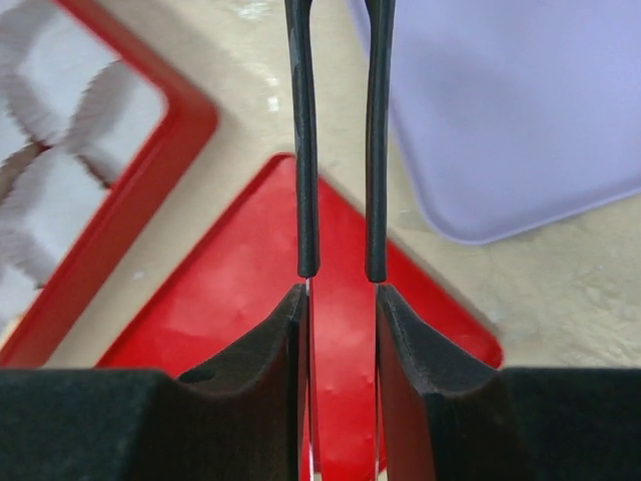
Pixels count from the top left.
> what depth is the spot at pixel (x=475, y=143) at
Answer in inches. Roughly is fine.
10 inches
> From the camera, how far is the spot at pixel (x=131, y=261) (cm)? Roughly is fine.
31 centimetres
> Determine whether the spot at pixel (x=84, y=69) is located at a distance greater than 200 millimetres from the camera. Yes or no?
yes
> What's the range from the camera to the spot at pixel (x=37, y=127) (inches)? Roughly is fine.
11 inches
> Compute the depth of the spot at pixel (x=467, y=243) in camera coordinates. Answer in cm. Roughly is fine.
26 centimetres
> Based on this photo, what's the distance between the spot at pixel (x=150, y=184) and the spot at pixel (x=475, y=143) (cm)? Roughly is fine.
19 centimetres
